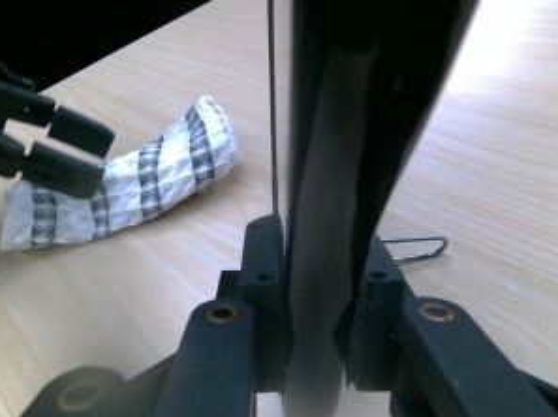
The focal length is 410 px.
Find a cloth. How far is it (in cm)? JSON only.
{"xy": [171, 168], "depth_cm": 25.8}
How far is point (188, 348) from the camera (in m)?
0.063
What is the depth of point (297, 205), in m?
0.061
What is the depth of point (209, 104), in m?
0.285
